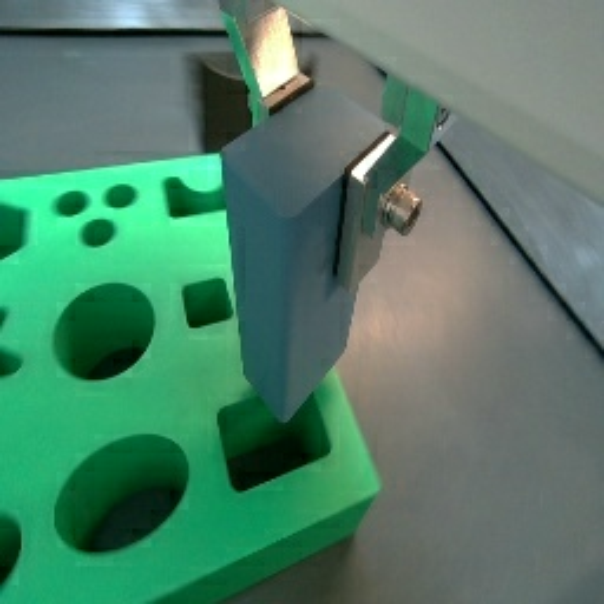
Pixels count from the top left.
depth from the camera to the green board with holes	19 cm
